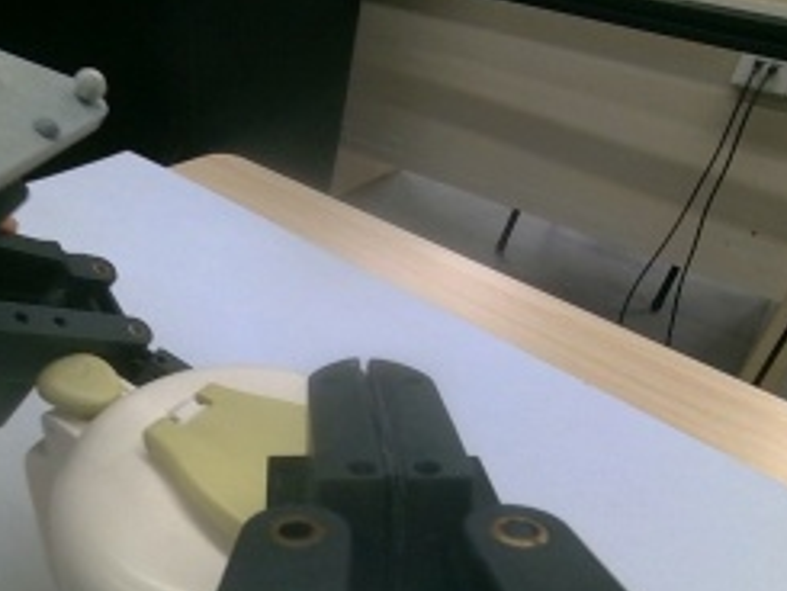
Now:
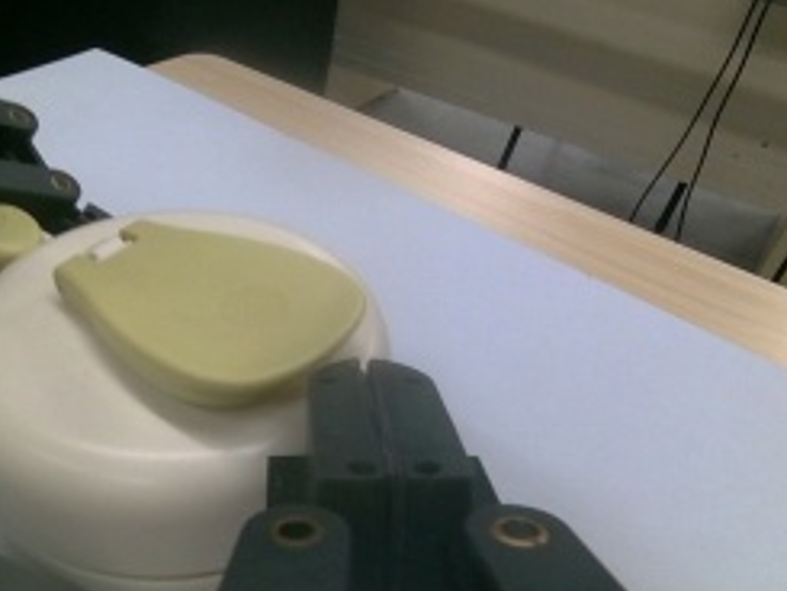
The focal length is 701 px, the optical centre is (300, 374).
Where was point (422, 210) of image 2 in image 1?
[430, 316]
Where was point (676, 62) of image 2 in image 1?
[666, 155]
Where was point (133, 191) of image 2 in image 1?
[168, 295]
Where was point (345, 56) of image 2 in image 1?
[351, 139]
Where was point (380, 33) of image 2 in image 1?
[385, 120]
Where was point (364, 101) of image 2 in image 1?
[367, 180]
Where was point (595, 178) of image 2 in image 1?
[592, 258]
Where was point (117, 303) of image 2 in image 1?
[189, 467]
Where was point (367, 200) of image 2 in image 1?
[379, 306]
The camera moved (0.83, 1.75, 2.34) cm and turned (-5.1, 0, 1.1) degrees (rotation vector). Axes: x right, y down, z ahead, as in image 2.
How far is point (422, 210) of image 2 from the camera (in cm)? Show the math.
In image 1: (430, 316)
Lens distortion: small
Corrected for the turn = (430, 316) rotated by (5.1, 0, -1.1) degrees = (430, 250)
Shift in y = 250 - 210 = 40 px
Pixels from centre = 250 - 374 = -124 px
Depth = (focal length * move down - pixels from centre * move ahead) / shift = (701 * 1.75 - (-124) * 2.34) / 40 = (1226.75 - (-290.16)) / 40 = 1516.91 / 40 = 37.9 cm
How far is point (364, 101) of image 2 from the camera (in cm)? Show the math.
In image 1: (367, 180)
Lens distortion: small
Corrected for the turn = (367, 180) rotated by (5.1, 0, -1.1) degrees = (365, 110)
Shift in y = 110 - 101 = 9 px, too small to triangulate
Depth by eye: about 213.5 cm
